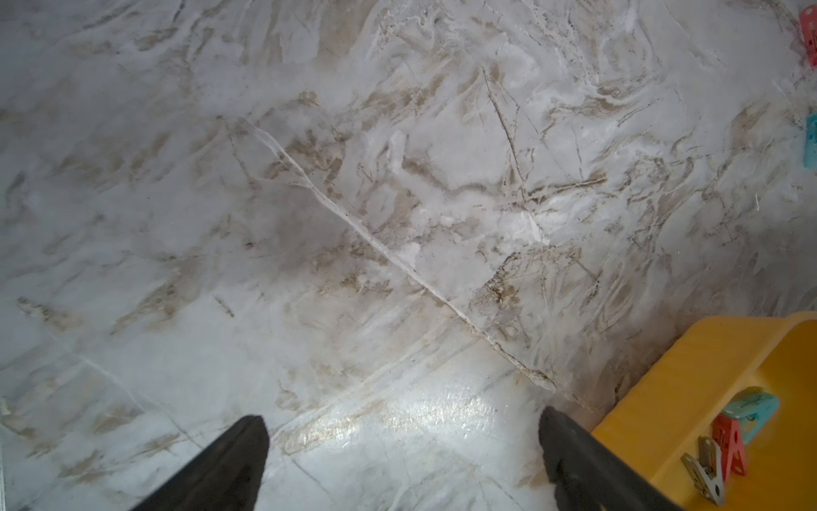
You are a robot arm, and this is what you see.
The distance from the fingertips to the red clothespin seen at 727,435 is 34 centimetres.
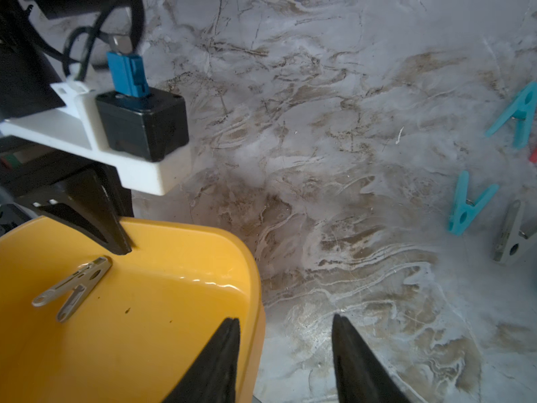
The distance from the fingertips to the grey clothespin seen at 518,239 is 23 centimetres.
